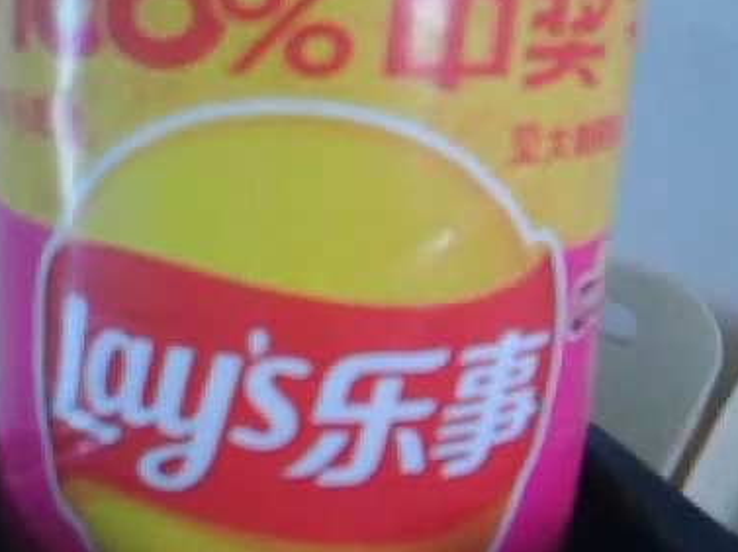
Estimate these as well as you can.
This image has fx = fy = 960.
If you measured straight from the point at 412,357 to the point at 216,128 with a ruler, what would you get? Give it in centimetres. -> 2 centimetres
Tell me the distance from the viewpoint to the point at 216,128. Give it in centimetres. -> 7 centimetres
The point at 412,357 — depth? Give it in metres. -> 0.07 metres
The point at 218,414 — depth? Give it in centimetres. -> 7 centimetres
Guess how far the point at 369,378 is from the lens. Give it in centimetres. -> 7 centimetres
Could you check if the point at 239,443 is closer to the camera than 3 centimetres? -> No
